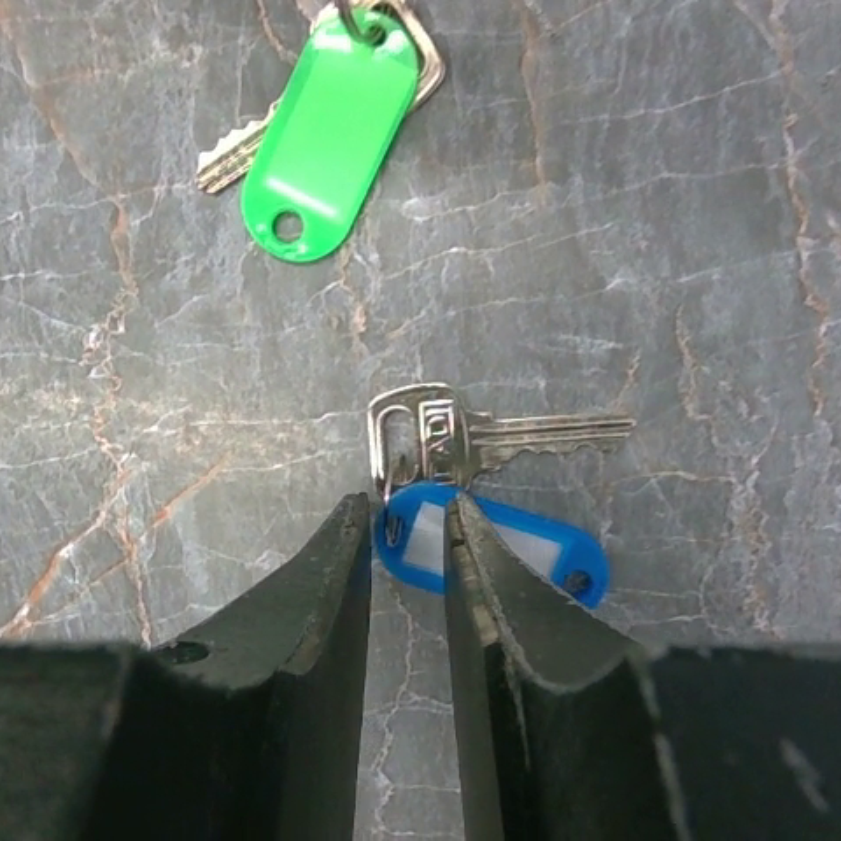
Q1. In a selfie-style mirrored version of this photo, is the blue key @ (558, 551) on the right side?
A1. no

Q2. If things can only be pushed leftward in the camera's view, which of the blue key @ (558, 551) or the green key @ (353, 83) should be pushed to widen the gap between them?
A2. the green key

